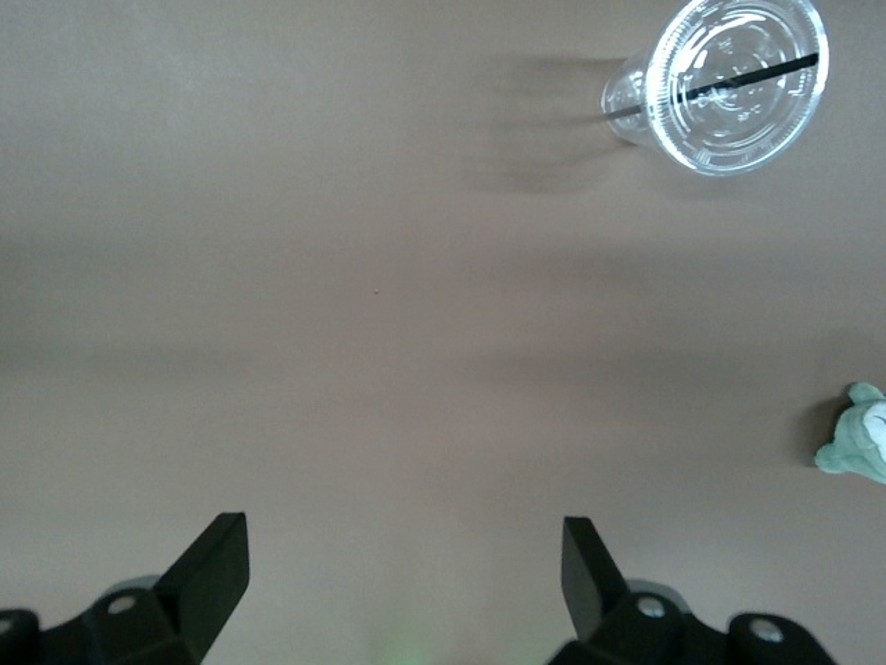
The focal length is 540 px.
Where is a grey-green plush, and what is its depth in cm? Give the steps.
Pixel: (859, 437)
Opposite edges: (850, 385), (850, 473)
Size in the image = 473 - 385 = 88 px
Actual size ≈ 8.2 cm
Distance from the camera = focal length · actual size / size in the image = 540 · 8.2 / 88 = 50.3 cm
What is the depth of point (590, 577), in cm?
11.7
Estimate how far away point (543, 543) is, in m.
0.56
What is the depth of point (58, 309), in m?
0.46
